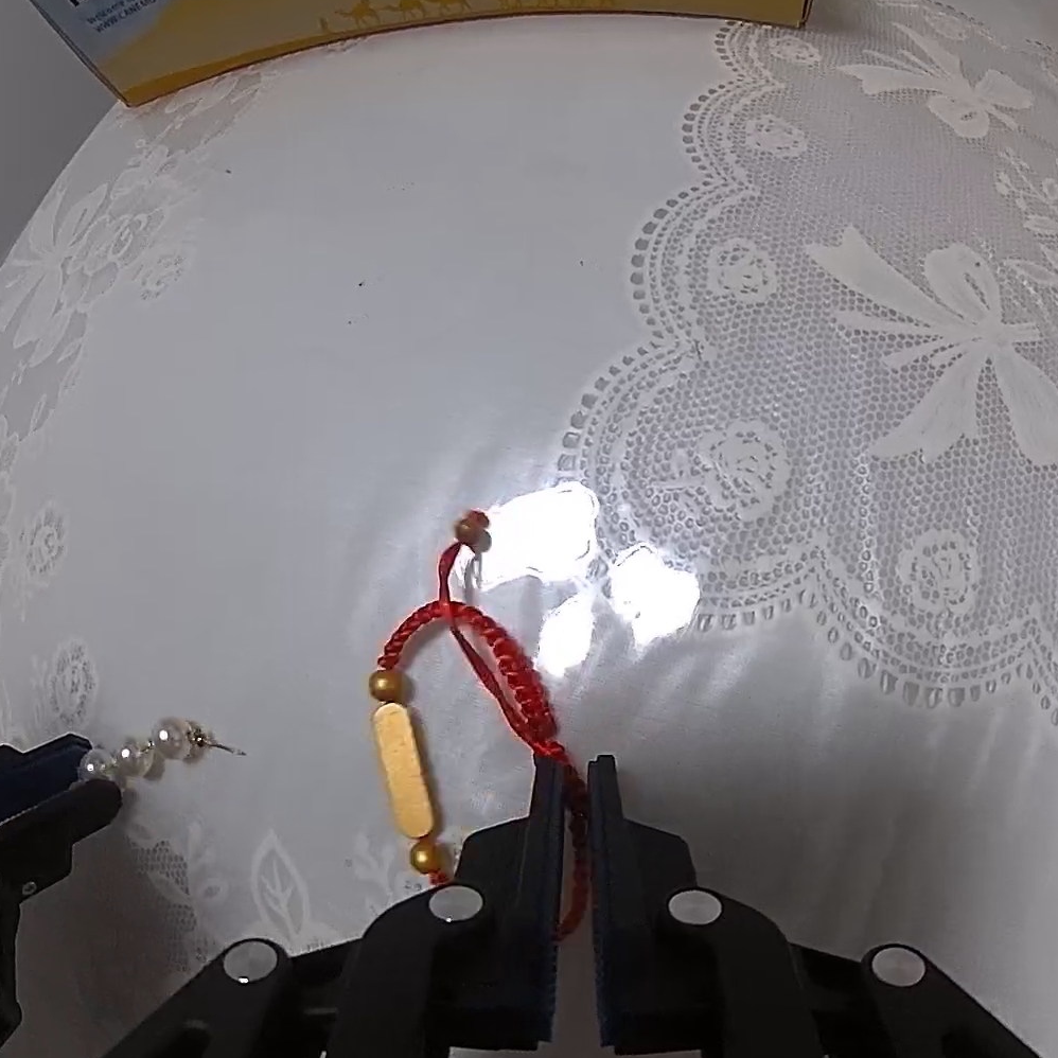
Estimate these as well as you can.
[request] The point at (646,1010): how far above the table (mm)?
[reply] It's 66 mm up.
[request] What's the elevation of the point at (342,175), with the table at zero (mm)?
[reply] Its height is 0 mm.
